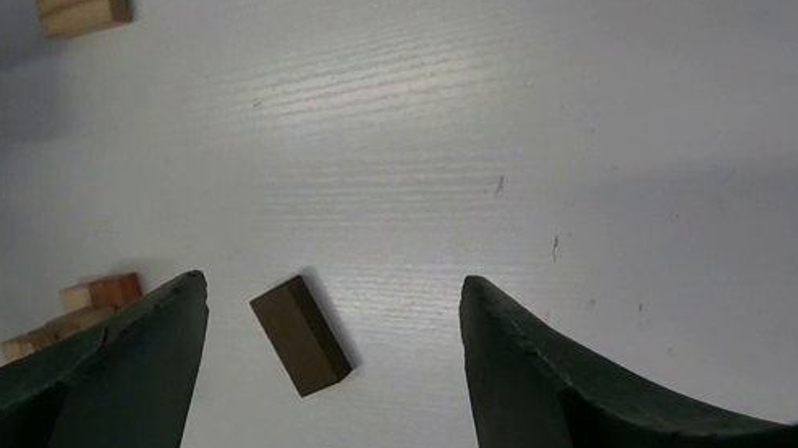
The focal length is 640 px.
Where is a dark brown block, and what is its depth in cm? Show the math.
Location: (301, 335)
Edges: (274, 286), (329, 386)
Span in pixels = sqrt((329 - 274)**2 + (386 - 286)**2) = 114 px
Real span ~ 6.0 cm
Depth = focal length * real span / span in pixels = 640 * 6.0 / 114 = 33.7 cm
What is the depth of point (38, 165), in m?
0.422
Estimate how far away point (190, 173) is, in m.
0.365
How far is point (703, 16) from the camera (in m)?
0.239
